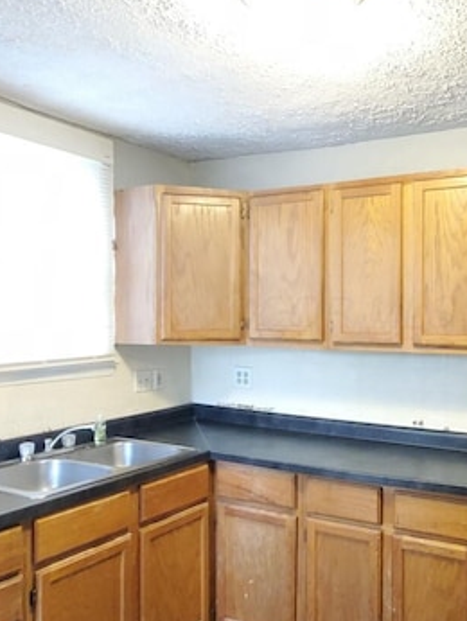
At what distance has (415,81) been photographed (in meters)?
2.24

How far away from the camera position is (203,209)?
3.14m

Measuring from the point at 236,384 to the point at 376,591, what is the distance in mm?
1493

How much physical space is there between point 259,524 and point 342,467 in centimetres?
51

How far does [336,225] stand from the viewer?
2.81 meters

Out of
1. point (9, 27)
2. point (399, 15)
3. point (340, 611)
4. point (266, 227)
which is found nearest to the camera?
point (399, 15)

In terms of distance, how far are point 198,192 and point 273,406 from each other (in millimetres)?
1252

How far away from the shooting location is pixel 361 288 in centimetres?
272

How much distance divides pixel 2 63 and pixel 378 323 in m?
1.81

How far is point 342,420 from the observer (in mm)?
3142

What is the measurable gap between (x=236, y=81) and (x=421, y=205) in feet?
3.03

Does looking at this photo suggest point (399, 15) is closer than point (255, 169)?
Yes

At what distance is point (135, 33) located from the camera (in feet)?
6.69

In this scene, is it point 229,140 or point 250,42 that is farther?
point 229,140

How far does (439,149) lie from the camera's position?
2.85 metres

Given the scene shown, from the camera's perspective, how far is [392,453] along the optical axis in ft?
9.04

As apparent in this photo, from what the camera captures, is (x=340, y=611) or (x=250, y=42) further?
(x=340, y=611)

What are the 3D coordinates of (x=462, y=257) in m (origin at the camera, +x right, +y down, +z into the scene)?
(0.98, -0.23, 2.40)

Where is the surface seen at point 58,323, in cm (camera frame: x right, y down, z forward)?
(-79, 6, 304)

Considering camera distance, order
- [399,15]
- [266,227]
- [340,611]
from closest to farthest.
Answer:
[399,15], [340,611], [266,227]

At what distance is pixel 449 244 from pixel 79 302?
5.95ft

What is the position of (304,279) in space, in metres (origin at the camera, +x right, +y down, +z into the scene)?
(0.38, -0.16, 2.94)

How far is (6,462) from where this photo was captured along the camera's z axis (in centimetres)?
278
